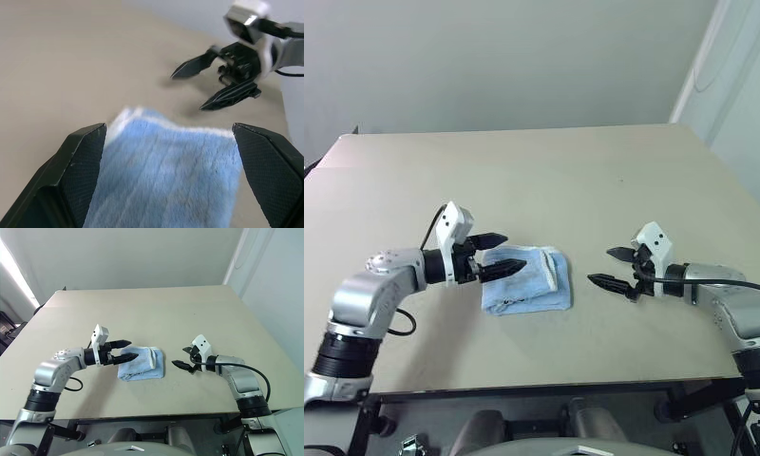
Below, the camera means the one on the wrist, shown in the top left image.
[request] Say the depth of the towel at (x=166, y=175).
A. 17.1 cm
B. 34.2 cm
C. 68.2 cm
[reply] A. 17.1 cm
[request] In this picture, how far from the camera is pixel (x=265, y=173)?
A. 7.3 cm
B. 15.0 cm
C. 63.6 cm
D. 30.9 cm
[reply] A. 7.3 cm
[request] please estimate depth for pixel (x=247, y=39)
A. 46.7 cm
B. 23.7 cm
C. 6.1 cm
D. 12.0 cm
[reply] B. 23.7 cm
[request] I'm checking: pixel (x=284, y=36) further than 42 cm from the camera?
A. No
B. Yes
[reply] A. No
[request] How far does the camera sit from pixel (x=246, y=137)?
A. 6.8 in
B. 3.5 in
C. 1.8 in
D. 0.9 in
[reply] B. 3.5 in
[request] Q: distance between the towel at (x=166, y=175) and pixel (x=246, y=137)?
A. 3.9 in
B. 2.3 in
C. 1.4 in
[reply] A. 3.9 in
